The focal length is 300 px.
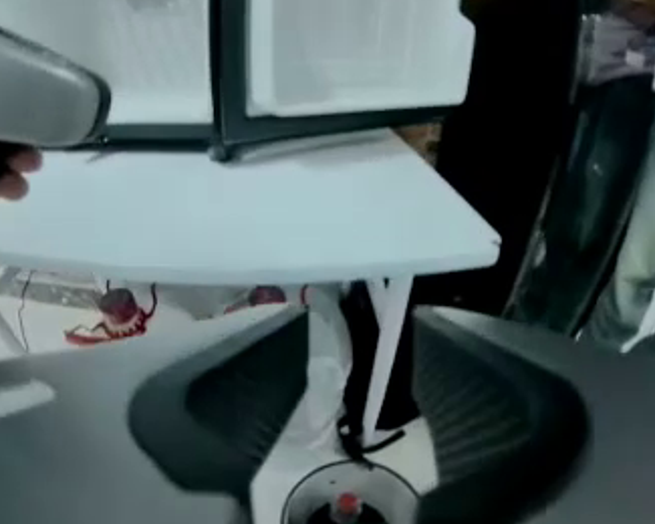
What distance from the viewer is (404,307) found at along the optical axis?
44.2cm

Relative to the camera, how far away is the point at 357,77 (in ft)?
1.112

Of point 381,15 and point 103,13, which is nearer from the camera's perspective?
point 381,15

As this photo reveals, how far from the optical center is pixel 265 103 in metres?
0.286

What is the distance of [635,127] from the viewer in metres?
0.385

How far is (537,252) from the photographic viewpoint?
1.663ft

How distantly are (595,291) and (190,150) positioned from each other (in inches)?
37.02

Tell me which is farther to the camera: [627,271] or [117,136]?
[627,271]

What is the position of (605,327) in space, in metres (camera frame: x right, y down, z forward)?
(0.697, 0.221, 0.633)

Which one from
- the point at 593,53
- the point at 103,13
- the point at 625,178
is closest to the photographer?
the point at 593,53

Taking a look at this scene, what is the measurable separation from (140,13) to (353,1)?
1.336ft

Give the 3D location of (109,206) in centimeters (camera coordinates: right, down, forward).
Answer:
(-20.7, -4.0, 25.9)

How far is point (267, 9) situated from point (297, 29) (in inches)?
2.25

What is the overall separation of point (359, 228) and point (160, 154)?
0.914 feet

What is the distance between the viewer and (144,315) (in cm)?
52.5

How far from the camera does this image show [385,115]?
0.400 metres

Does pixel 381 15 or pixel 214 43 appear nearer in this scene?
pixel 214 43

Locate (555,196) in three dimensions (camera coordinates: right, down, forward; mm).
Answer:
(387, -90, 432)

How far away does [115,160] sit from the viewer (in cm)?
33.4

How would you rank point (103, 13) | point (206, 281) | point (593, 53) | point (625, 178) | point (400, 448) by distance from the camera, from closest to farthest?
point (206, 281) < point (593, 53) < point (103, 13) < point (625, 178) < point (400, 448)

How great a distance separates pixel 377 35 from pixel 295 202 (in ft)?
0.836

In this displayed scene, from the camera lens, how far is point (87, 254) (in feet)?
0.684

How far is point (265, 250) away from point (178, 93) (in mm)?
439
